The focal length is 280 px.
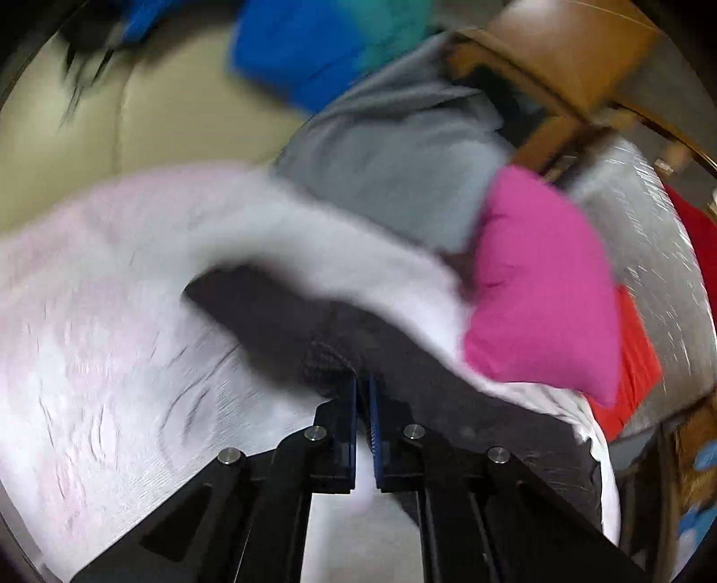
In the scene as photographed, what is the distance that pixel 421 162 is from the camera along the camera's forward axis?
12.49 inches

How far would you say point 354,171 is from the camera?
0.29 metres

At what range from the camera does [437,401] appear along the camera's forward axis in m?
0.22

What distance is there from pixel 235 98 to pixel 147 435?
0.28 meters

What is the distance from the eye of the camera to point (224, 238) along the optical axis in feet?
0.66

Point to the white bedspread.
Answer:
(112,314)

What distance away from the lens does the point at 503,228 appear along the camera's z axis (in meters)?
0.31

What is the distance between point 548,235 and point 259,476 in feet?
1.31

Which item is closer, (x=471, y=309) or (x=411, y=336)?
(x=411, y=336)

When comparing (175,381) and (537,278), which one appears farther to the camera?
(537,278)

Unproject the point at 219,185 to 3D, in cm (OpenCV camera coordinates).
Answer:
(-13.5, -11.8, 22.3)

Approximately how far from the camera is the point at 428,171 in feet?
1.04

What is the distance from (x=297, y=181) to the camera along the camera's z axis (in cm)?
27.6

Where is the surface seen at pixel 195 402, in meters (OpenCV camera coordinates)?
(-0.092, 0.053, 0.129)

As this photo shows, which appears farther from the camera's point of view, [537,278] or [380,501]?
[537,278]

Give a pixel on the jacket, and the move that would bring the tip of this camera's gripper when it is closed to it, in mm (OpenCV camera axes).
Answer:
(287, 314), offset (-52, -30, 65)

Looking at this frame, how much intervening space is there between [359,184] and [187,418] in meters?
0.28

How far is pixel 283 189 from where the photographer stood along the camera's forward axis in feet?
0.89

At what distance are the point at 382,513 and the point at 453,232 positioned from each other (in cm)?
29.9
